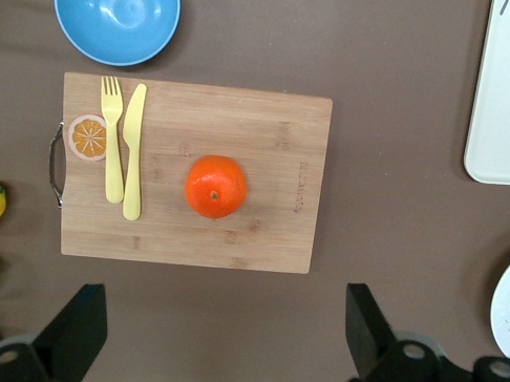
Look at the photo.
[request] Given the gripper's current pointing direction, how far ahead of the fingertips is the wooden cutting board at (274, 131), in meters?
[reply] 0.357 m
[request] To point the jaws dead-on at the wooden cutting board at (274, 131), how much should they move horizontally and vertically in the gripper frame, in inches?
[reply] Right: 1.4 in; up: 1.6 in
